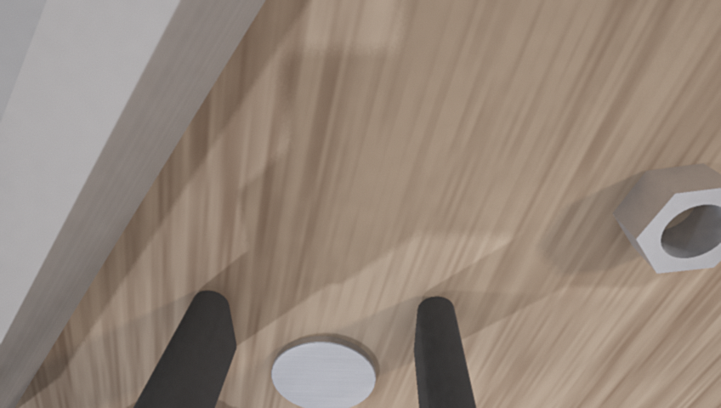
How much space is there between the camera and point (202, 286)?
9.0 cm

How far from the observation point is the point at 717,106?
69 millimetres

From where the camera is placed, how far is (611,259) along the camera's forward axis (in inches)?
3.34

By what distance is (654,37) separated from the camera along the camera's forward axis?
0.211ft

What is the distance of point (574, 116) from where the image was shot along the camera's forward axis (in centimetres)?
7.1

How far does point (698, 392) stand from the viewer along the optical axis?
0.104m

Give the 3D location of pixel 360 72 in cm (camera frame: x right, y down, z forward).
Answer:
(0.0, -2.0, 6.8)

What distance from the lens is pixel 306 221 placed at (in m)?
0.082

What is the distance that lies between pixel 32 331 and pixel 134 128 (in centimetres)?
4.0

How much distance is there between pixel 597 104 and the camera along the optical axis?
69 millimetres

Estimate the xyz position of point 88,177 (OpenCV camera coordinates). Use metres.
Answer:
(-0.022, -0.002, 0.035)
